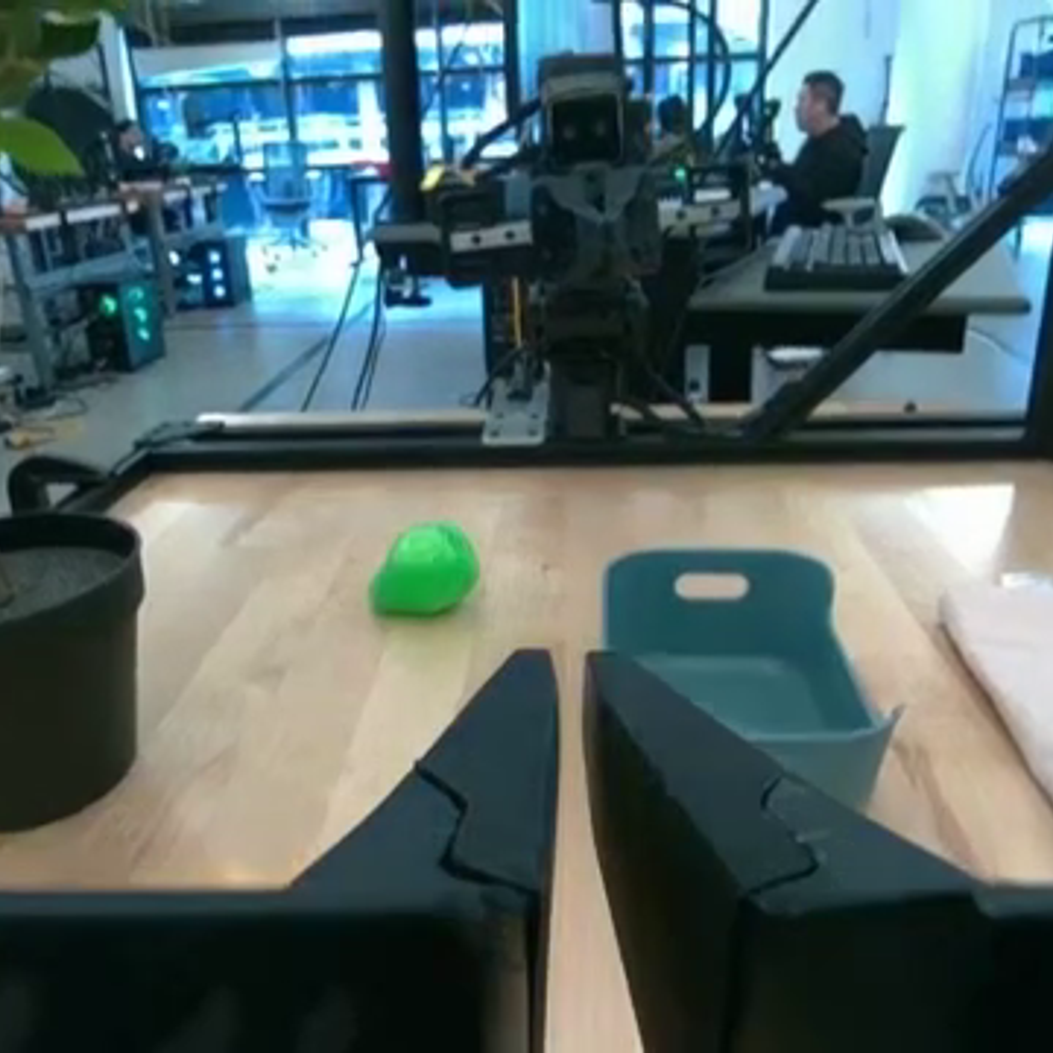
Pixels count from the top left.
<question>Determine the physical width of the ball at (425,571).
A. 149 mm
B. 90 mm
C. 54 mm</question>
<answer>C</answer>
<question>distance camera the tupperware at (741,659)
A. 450 mm
B. 257 mm</question>
<answer>A</answer>
